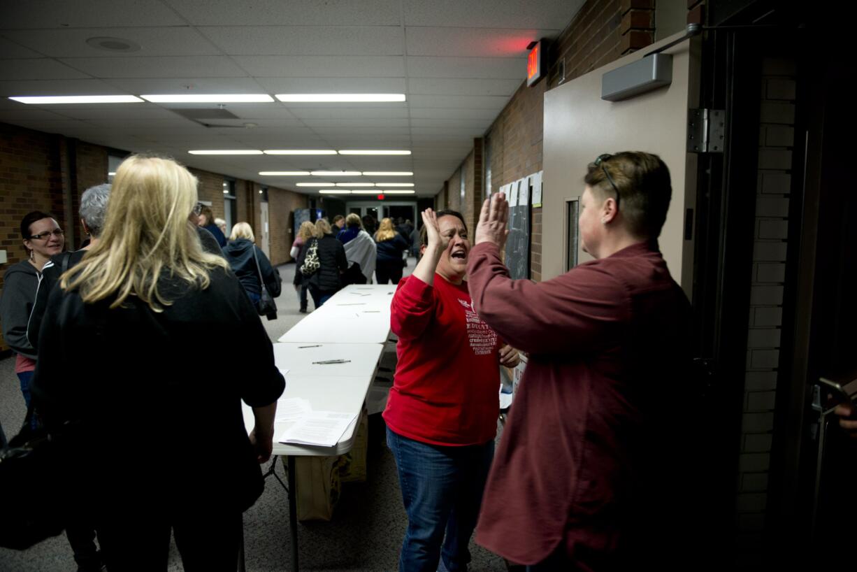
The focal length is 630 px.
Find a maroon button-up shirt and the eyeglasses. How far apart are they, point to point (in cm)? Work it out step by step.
Maroon button-up shirt: at (584, 405), depth ≈ 131.7 cm
Eyeglasses: at (607, 173), depth ≈ 139.3 cm
Difference in the image plane ≈ 50.3 cm
Depth difference = 139.3 − 131.7 = 7.6 cm
Straight-line distance = √(difference in the image plane² + depth difference²) = √(50.3² + 7.6²) = 50.9 cm
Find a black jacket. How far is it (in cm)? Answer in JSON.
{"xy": [156, 395], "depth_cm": 144.1}
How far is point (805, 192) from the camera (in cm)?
203.1
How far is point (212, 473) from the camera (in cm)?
151.6
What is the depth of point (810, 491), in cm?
206.8
